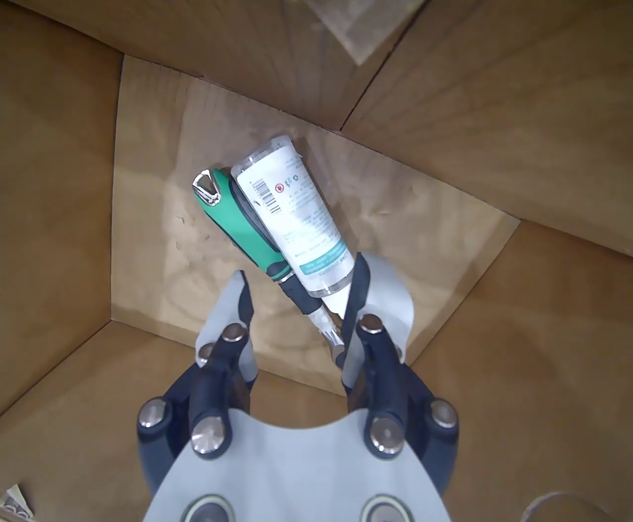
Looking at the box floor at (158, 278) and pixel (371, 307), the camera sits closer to pixel (371, 307).
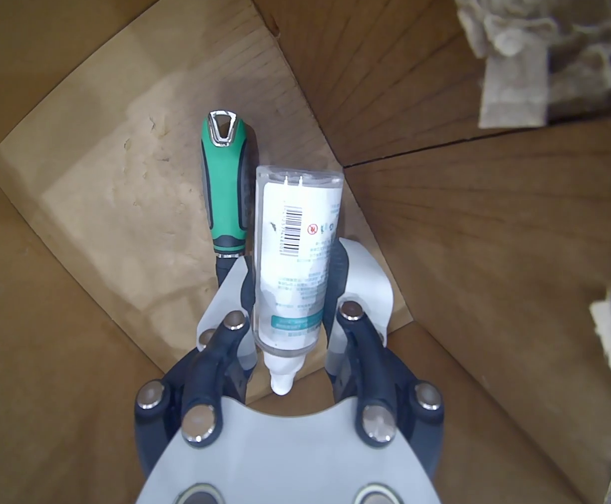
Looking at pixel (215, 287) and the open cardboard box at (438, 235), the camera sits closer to the open cardboard box at (438, 235).
